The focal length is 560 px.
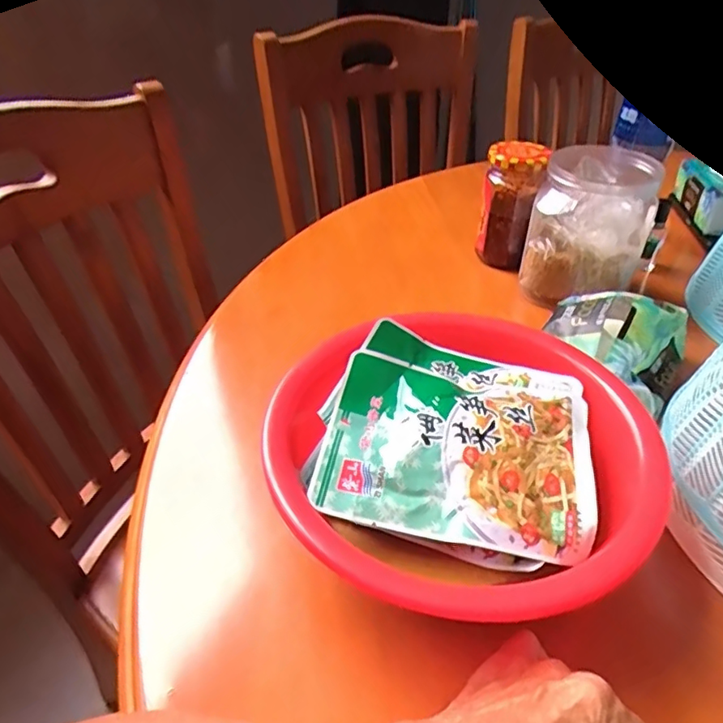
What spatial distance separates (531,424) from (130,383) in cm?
105.9

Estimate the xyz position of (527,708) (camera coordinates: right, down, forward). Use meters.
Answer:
(0.068, 0.143, 0.229)

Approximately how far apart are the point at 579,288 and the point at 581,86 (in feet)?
2.933

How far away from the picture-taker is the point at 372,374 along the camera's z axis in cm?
35.9

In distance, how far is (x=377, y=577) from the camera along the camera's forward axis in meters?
0.267

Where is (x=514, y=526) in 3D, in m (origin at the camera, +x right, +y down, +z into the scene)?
(0.080, 0.087, 0.292)

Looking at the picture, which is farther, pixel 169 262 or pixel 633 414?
pixel 169 262

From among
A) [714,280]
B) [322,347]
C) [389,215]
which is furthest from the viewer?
[389,215]

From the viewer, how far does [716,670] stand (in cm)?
29.6

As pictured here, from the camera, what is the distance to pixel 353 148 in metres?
1.073

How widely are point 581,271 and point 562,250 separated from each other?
0.088ft

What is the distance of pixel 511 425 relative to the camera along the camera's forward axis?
12.93 inches

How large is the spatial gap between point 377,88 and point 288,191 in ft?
0.849

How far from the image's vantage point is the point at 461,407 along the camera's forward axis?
33.5 cm

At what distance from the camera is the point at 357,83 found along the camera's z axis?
3.375ft

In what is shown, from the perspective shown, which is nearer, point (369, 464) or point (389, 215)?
point (369, 464)

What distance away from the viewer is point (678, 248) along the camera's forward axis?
2.380 feet

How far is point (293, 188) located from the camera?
40.72 inches

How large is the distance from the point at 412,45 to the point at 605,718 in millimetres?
1089

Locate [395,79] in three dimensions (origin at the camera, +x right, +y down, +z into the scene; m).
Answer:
(0.065, -0.535, 1.056)

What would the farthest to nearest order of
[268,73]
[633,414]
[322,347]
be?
[268,73] > [322,347] > [633,414]

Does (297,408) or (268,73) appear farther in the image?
(268,73)

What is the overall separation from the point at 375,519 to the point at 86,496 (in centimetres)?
53.9
